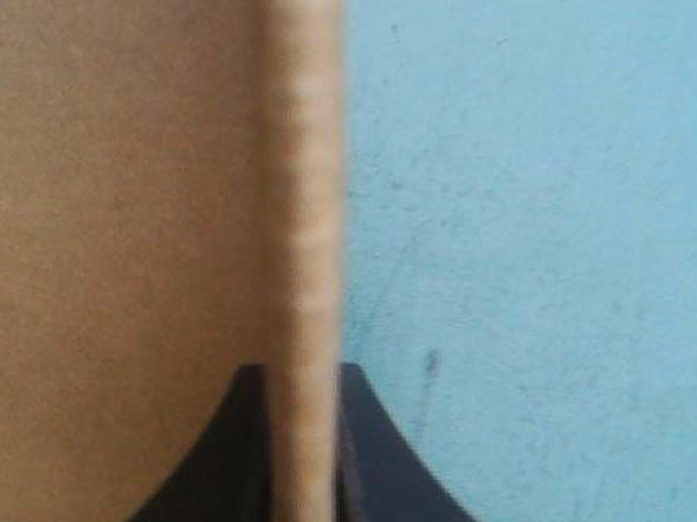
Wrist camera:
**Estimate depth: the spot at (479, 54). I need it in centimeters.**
~34.6 centimeters.

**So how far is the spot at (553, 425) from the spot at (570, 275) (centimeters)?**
~6.2 centimeters.

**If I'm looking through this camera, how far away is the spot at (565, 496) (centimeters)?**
~34.1 centimeters.

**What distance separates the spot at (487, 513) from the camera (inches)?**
~13.3 inches.

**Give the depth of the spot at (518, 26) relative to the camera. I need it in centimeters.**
~34.8 centimeters.

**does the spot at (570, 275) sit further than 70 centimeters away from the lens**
No.

